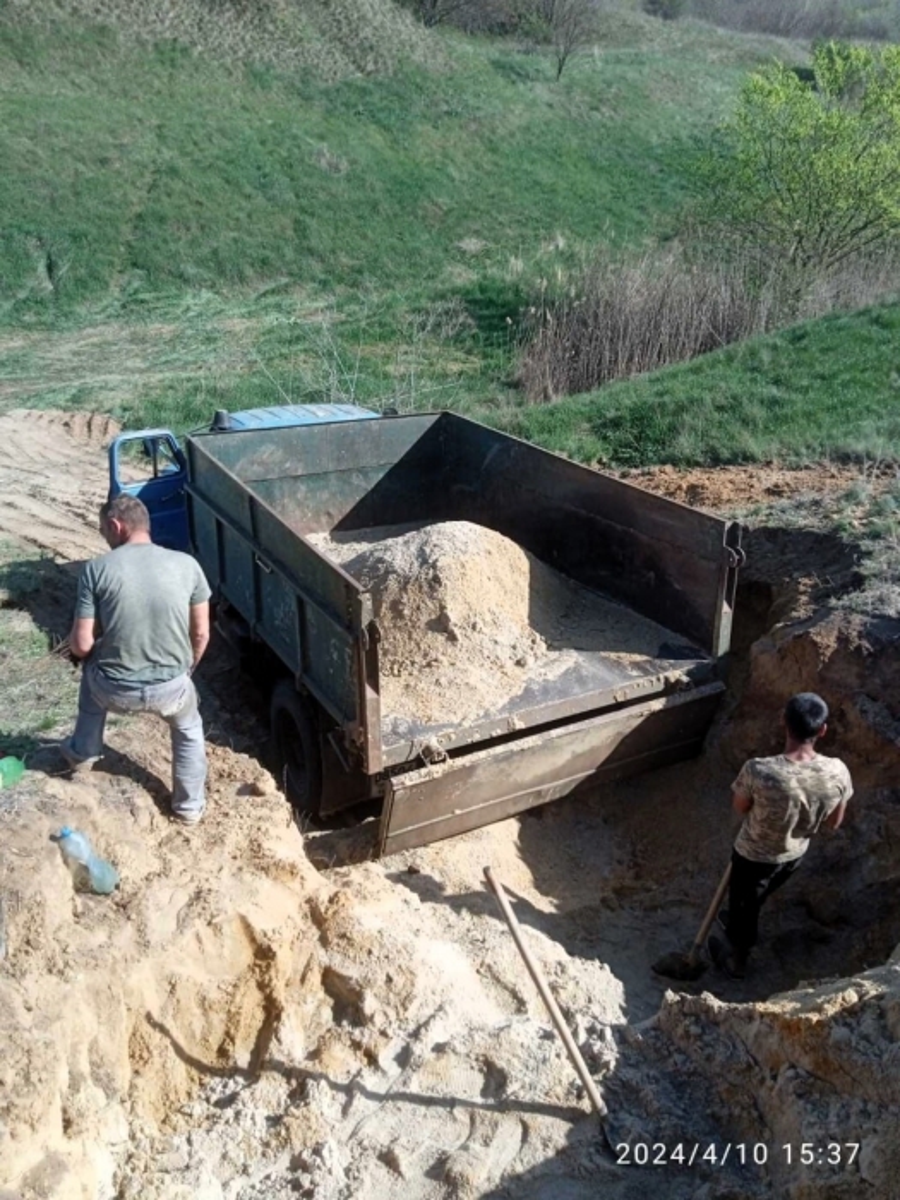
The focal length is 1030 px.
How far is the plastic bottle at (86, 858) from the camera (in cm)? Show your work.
Edges: (55, 835), (112, 894)
Real size ≈ 35.0 cm
Apparent size = sqrt((112 - 55)^2 + (894 - 835)^2) = 82 px
Depth = focal length * real size / apparent size = 1030 * 35.0 / 82 = 439.6 cm
